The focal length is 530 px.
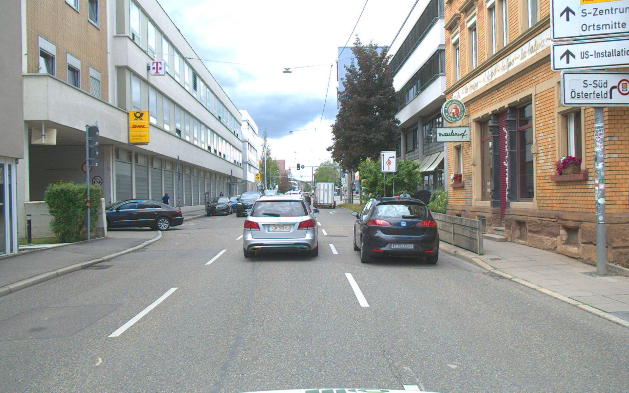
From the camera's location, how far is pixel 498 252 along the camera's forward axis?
12.5 meters

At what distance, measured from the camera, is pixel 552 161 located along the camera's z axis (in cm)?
1256

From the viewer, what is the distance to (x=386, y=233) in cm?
1116

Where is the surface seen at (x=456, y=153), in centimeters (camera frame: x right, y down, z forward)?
(528, -146, 2036)

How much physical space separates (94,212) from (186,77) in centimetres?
2665

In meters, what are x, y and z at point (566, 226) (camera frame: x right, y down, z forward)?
(5.55, 0.71, 11.90)

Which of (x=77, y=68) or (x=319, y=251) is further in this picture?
(x=77, y=68)

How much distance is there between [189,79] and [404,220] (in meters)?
37.0

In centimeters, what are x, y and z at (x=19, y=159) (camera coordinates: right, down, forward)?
(-817, -89, 1440)

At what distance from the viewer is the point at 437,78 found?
34.5 meters

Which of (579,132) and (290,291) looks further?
(579,132)

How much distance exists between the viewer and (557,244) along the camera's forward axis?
12.2m

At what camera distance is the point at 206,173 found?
55.5 meters

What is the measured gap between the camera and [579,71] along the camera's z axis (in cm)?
938

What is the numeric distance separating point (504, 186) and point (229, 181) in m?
59.5

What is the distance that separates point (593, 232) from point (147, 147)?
85.8ft

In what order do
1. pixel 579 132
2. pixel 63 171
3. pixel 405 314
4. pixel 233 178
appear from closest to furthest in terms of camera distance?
pixel 405 314 → pixel 579 132 → pixel 63 171 → pixel 233 178

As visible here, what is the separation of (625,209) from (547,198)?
109 inches

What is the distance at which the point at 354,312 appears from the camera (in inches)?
273

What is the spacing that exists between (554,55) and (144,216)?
19.4m

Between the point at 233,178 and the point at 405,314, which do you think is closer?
the point at 405,314

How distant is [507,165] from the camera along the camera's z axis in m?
15.8

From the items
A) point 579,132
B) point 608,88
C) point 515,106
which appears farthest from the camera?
point 515,106
